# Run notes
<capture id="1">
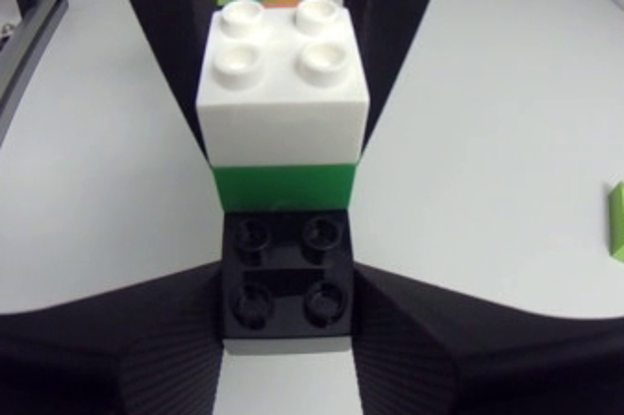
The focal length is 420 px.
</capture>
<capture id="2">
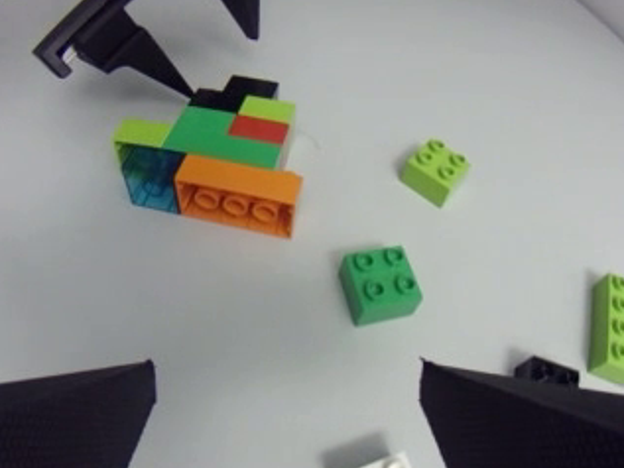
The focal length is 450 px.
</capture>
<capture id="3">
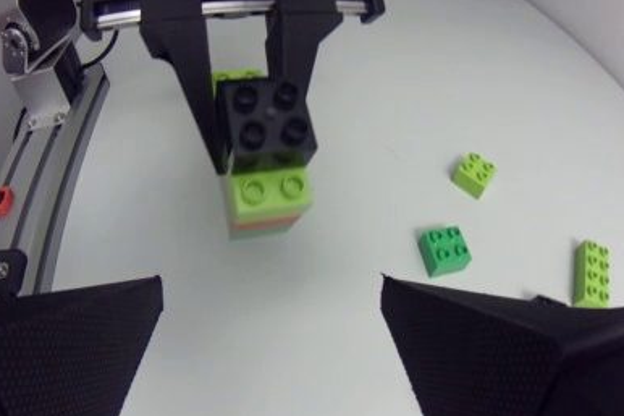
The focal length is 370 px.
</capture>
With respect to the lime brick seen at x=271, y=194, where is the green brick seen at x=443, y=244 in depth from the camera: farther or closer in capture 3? Farther
